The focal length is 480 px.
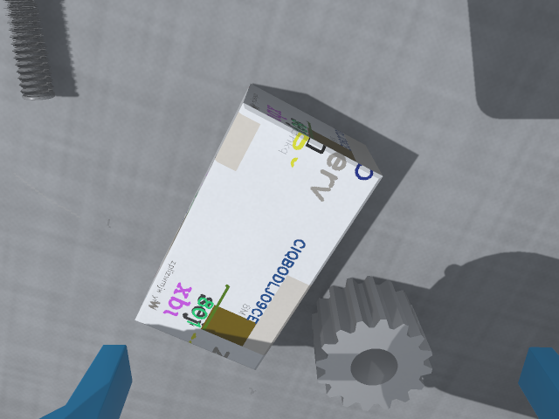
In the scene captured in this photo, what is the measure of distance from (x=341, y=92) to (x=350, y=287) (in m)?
0.06

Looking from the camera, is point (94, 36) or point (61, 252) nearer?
point (94, 36)

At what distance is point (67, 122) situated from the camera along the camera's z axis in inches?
5.14

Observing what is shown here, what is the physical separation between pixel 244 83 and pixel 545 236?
0.325ft

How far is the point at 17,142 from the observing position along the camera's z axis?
133 millimetres

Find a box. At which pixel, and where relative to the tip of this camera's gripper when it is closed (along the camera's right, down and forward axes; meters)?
(258, 230), offset (-0.017, -0.033, -0.005)

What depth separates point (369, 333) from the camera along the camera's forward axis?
0.429ft

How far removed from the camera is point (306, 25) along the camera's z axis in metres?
0.12

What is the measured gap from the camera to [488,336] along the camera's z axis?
0.520 feet

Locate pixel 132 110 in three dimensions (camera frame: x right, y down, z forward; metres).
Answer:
(-0.039, -0.027, 0.129)

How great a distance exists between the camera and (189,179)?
0.449ft

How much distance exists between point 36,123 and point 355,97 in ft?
0.28

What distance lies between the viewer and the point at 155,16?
12.0 centimetres

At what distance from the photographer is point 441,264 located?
0.15 metres

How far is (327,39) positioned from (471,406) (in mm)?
135

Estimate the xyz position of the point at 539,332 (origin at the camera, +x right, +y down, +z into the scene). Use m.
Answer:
(0.085, 0.040, 0.158)

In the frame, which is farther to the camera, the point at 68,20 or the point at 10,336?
the point at 10,336

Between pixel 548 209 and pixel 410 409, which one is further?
pixel 410 409

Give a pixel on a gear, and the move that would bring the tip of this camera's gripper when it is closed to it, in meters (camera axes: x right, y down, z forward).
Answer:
(364, 328), offset (0.011, -0.006, 0.012)
